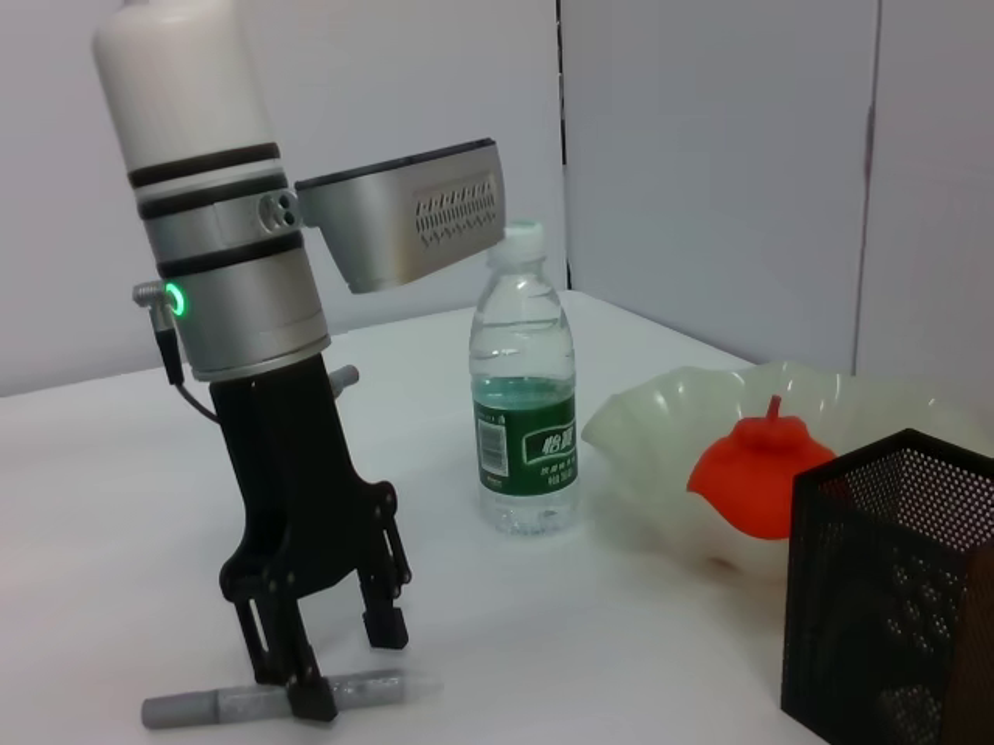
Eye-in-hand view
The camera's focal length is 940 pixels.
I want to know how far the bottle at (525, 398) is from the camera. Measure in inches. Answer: Approximately 20.3 in.
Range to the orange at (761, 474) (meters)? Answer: Around 0.489 m.
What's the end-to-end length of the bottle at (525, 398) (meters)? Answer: I'd say 0.178 m.
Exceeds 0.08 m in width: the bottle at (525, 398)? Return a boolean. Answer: False
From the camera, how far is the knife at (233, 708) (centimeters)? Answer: Close to 40.7 cm.
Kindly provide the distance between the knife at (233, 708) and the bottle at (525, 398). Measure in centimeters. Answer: Around 21.2 cm.
